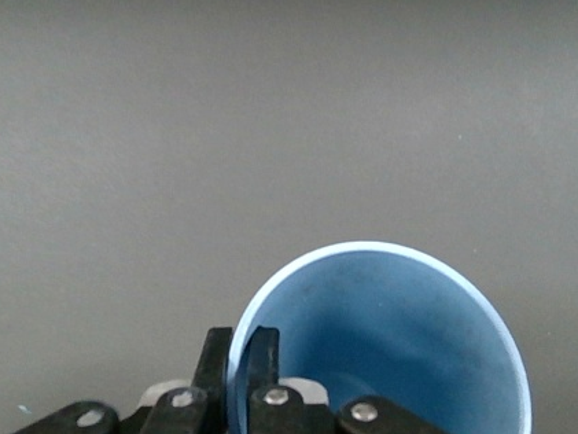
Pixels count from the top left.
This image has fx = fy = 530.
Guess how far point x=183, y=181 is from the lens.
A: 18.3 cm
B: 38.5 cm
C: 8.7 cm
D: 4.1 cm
B: 38.5 cm
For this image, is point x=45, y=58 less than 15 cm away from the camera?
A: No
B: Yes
A: No
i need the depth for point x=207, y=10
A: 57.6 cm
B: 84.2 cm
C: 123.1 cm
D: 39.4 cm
D: 39.4 cm
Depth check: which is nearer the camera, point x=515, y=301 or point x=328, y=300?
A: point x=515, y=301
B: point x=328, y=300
B: point x=328, y=300
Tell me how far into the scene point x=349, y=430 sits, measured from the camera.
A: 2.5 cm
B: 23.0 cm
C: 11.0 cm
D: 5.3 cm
C: 11.0 cm
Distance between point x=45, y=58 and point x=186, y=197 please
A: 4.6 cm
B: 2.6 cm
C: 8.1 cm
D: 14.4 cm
D: 14.4 cm
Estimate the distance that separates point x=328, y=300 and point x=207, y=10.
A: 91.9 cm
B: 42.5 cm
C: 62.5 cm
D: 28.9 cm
D: 28.9 cm
